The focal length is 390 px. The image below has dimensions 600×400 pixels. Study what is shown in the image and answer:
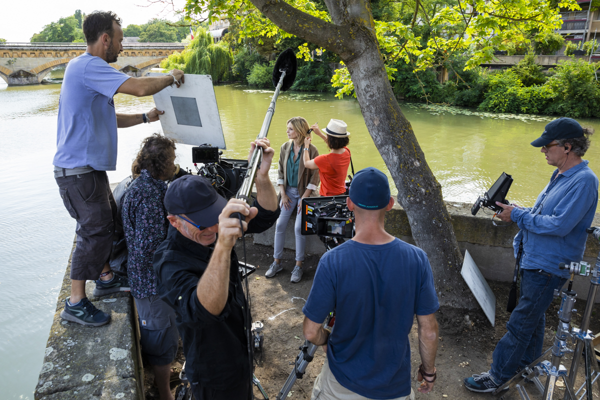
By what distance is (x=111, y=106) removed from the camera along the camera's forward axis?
2566 millimetres

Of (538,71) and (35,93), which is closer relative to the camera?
(538,71)

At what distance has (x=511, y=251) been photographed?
3.77m

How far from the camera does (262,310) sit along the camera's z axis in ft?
12.6

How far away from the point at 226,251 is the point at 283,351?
7.19 feet

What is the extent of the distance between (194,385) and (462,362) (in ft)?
7.13

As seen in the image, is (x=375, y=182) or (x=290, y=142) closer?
(x=375, y=182)

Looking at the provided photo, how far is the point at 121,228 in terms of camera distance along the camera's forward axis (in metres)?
2.86

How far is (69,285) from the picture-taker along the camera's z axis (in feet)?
9.79

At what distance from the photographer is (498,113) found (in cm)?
1878

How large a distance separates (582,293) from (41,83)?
155ft

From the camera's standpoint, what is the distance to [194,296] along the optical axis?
1519 mm

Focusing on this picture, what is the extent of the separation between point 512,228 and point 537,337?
1206 millimetres

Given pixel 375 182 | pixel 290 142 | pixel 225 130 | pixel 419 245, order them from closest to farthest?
pixel 375 182
pixel 419 245
pixel 290 142
pixel 225 130

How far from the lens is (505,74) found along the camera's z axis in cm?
2170

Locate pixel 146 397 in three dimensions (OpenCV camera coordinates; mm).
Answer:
(-1102, 1419, 2789)

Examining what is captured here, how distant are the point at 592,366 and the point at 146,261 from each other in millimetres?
2826

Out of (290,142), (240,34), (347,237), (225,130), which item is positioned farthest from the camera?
(225,130)

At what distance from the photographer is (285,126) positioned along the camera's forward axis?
14.5m

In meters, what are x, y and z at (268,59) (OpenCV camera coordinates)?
(-2.92, -12.93, 35.62)

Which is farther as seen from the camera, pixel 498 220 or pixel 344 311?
pixel 498 220

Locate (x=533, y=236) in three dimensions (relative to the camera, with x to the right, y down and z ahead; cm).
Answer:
(158, 25, 262)

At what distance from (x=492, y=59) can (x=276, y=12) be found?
308cm
